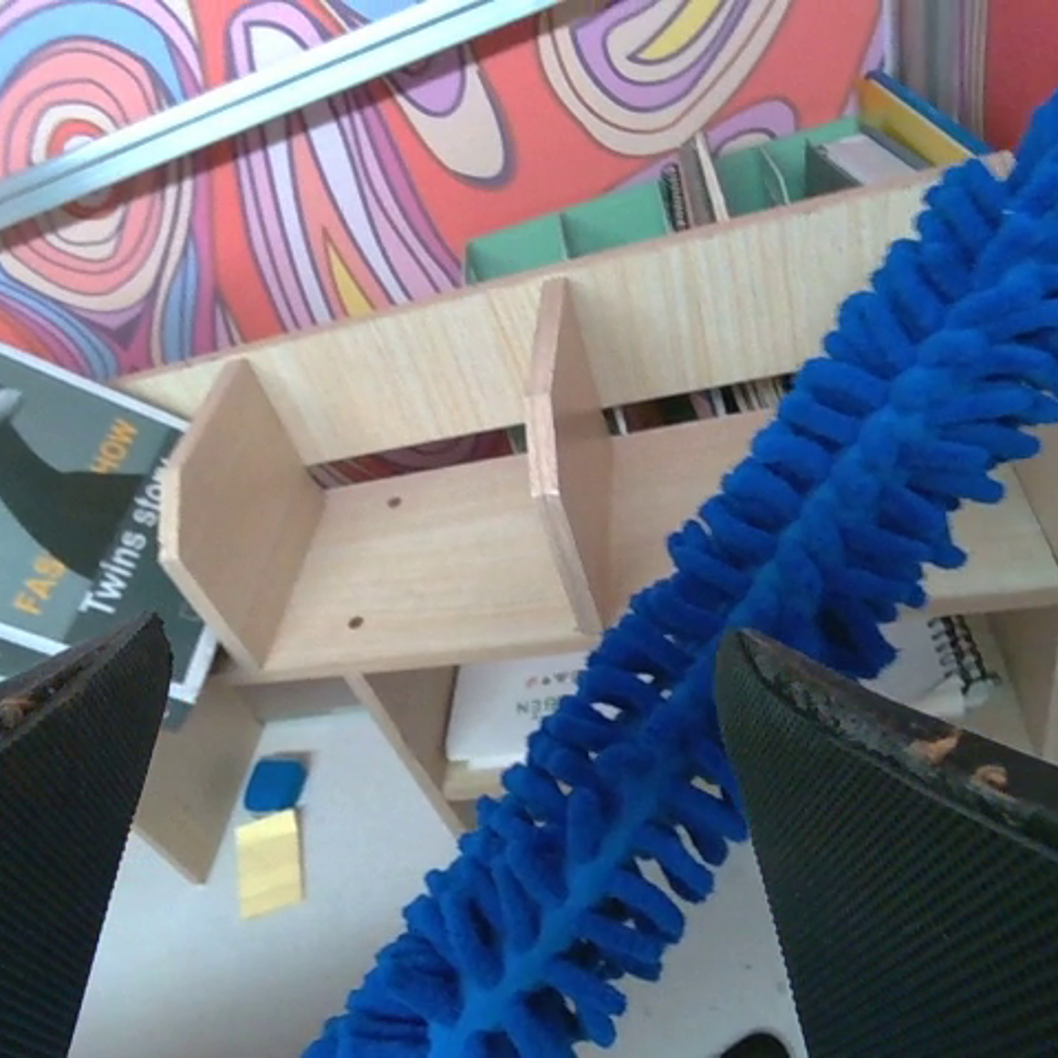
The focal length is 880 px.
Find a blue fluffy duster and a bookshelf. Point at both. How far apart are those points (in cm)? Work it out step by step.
Blue fluffy duster: pixel (973, 336), depth ~ 21.5 cm
Bookshelf: pixel (375, 585), depth ~ 48.0 cm
Gap in the image plane ~ 18.7 cm
Depth gap = 48.0 - 21.5 = 26.5 cm
Distance = sqrt(gap in the image plane**2 + depth gap**2) = sqrt(18.7**2 + 26.5**2) = 32.4 cm
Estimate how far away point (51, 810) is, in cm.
10.6
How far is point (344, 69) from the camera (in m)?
0.61
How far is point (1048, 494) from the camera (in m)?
0.34
